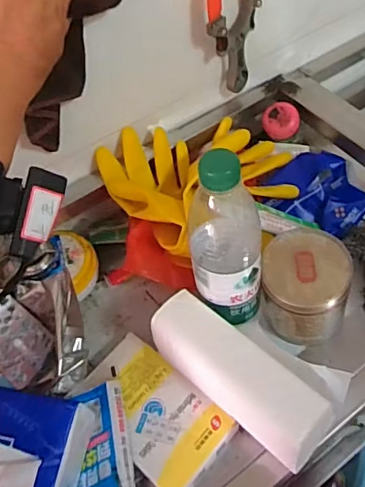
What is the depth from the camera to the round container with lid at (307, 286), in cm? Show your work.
Edge pixels: (307, 227), (307, 346)
Actual span across the line of sight ≈ 11.9 cm
Span in the image = 346 - 227 = 119 px
Focal length ≈ 480 px
Distance = focal length × actual span / span in the image = 480 × 11.9 / 119 = 48.0 cm
